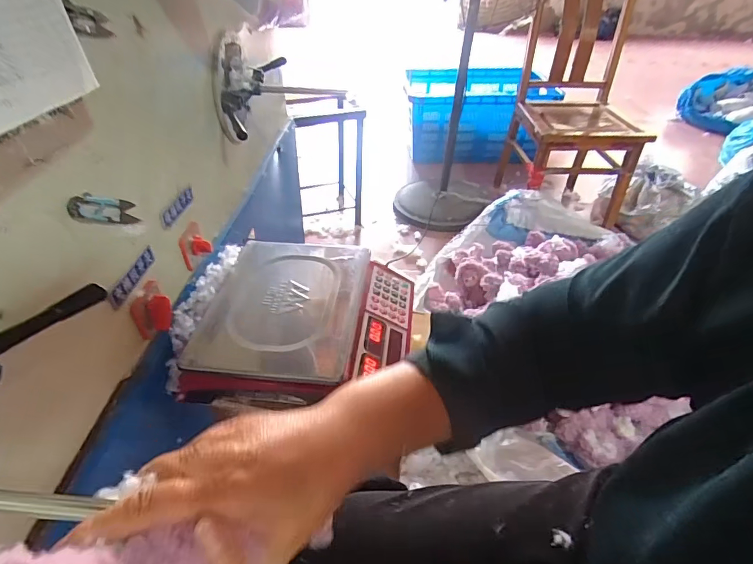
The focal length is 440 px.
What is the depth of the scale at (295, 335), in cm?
69.6
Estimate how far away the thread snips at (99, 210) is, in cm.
48.7
